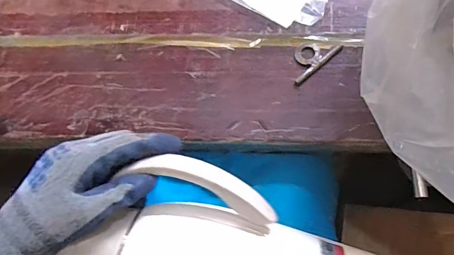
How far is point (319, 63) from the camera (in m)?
0.482
